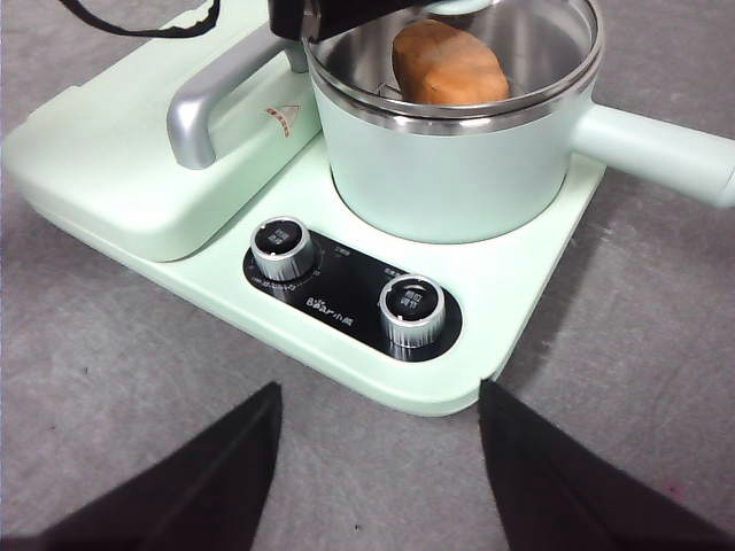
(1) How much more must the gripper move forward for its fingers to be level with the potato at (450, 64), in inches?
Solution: 7.5
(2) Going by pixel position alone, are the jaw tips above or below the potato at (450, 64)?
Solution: below
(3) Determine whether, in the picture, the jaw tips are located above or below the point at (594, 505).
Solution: above
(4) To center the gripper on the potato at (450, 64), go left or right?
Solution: right
